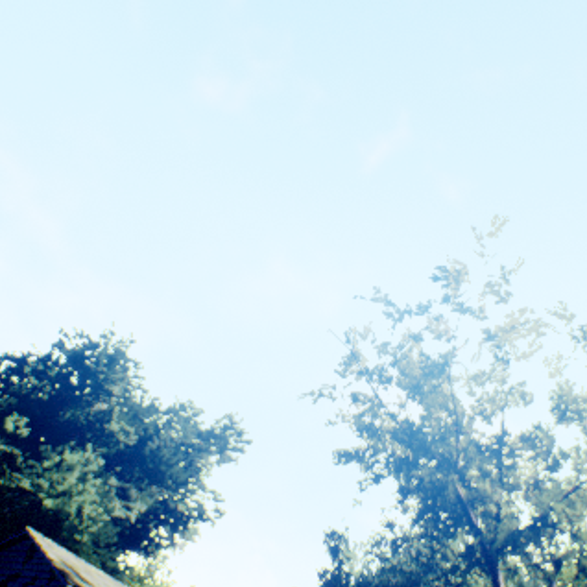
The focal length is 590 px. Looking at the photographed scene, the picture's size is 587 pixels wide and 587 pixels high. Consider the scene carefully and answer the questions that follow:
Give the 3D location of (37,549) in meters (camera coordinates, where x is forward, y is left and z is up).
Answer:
(28.59, 11.29, -11.78)

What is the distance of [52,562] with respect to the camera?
2568 cm

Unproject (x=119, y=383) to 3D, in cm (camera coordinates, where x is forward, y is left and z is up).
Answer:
(4867, 1319, -730)

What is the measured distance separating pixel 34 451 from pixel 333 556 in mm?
43865

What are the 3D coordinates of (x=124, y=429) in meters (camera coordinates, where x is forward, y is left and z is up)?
(46.97, 12.34, -10.57)

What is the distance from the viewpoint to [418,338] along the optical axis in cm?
2314

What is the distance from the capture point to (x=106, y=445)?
46232 millimetres

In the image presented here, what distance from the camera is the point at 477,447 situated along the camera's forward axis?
19.7 meters

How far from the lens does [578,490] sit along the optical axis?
18.8 meters

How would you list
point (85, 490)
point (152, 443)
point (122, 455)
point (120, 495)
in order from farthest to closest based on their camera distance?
point (122, 455) > point (152, 443) > point (120, 495) > point (85, 490)

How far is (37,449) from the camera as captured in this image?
1844 inches

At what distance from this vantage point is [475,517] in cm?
2278

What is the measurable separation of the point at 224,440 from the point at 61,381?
1355 cm

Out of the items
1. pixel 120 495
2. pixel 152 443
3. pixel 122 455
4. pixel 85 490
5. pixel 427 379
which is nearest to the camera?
pixel 427 379

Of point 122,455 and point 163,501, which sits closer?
point 163,501

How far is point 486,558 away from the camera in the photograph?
21321mm

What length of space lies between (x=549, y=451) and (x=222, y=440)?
34.3 m

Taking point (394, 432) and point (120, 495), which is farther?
point (120, 495)

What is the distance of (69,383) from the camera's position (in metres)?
50.0

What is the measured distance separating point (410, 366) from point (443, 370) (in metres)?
2.68

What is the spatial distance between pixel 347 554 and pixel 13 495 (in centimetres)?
4811

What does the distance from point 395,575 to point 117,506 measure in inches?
1607

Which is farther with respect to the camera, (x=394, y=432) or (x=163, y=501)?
(x=163, y=501)
